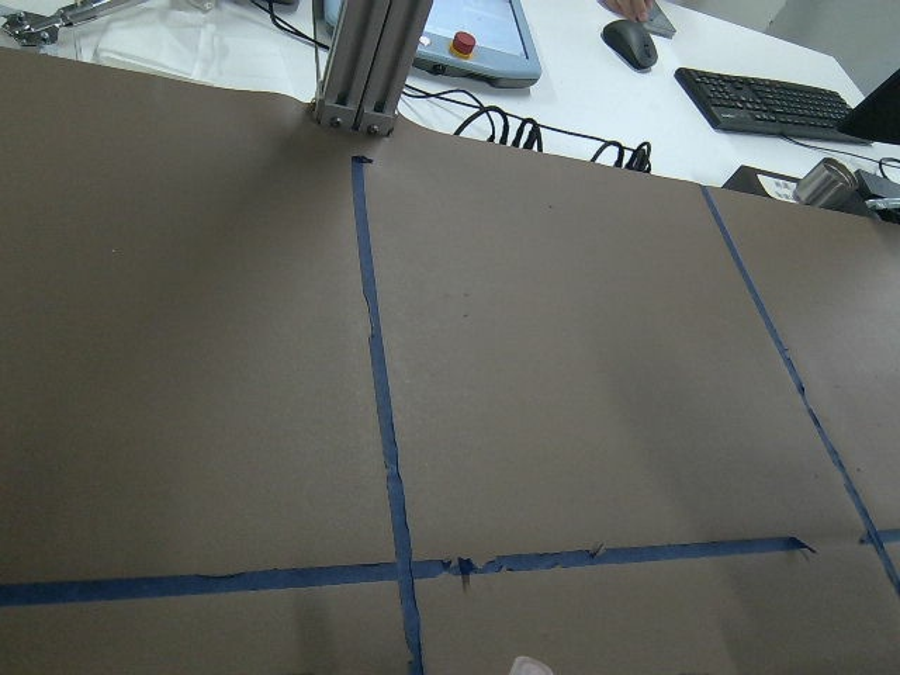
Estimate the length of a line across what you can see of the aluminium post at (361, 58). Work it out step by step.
True size ≈ 6.4 cm
Edge pixels: (329, 49), (407, 71)
Size in the image = √((407 - 329)² + (71 - 49)²) = 81 px
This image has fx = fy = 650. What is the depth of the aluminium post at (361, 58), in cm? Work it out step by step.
Depth = focal length · true size / size in the image = 650 · 6.4 / 81 = 51.4 cm
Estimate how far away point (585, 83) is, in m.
0.978
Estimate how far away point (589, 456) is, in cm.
46.3
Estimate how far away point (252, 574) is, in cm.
34.1
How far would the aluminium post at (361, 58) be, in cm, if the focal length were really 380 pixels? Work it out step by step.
Depth = focal length · true size / size in the image = 380 · 6.4 / 81 = 30.0 cm
